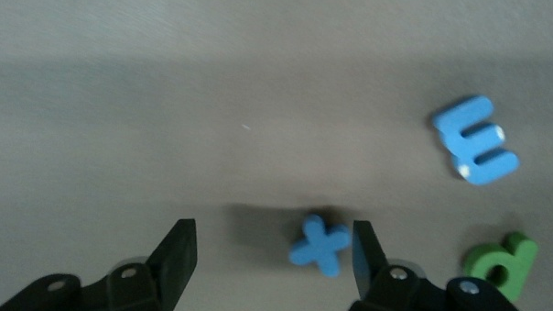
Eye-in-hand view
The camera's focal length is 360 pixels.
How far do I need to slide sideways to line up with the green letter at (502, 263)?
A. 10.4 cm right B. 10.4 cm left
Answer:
A. 10.4 cm right
